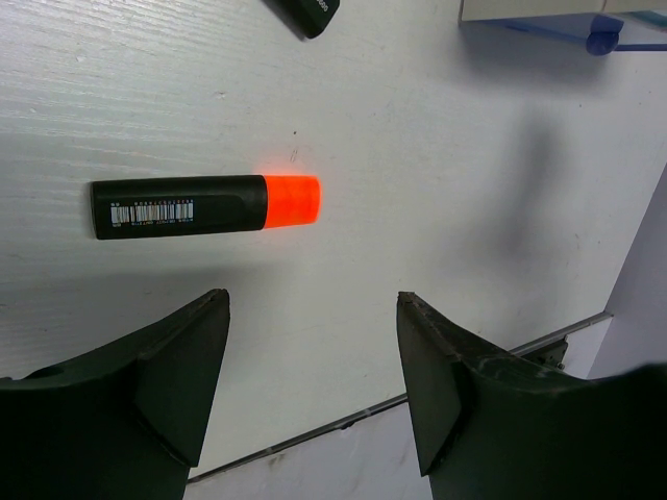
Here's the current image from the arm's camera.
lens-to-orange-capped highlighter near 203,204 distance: 18.0 cm
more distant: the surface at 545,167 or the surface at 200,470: The surface at 545,167
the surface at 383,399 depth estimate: 35.4 cm
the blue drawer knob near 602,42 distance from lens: 28.0 cm
